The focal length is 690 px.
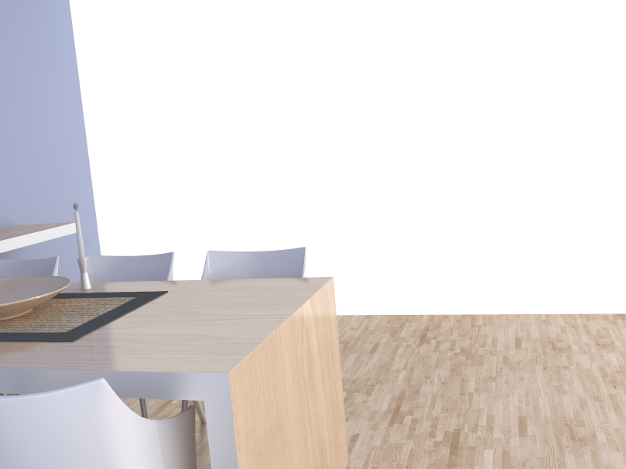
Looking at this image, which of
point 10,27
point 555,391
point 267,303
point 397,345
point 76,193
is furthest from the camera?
point 76,193

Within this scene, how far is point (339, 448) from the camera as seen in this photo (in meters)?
2.49

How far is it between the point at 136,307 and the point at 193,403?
3.07ft

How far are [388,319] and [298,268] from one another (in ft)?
6.11

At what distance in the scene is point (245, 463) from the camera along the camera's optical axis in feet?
5.36

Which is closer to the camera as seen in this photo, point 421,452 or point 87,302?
point 87,302

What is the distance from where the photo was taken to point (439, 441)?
2.73m

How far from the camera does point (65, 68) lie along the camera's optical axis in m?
4.81

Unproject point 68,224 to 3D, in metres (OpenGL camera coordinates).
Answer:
(-1.46, 0.06, -4.03)

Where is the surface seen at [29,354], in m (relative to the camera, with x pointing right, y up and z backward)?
(-0.77, -0.33, -1.83)

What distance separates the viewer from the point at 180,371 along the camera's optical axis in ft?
5.24

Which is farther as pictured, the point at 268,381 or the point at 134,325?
the point at 134,325

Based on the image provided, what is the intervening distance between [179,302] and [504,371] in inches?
72.7

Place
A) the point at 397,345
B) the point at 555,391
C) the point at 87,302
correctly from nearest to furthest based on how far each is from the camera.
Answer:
the point at 87,302 < the point at 555,391 < the point at 397,345

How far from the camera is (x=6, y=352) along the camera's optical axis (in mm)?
1874

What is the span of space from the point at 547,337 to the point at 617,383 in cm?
74

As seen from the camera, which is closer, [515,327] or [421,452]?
[421,452]

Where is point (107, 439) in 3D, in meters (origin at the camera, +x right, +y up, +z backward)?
(-0.42, -0.42, -1.41)

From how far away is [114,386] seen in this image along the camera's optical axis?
5.41ft

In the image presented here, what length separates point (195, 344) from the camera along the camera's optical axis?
5.92 feet

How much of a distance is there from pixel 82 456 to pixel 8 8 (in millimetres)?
3720

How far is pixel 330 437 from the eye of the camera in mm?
2383

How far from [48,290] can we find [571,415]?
2.13 meters
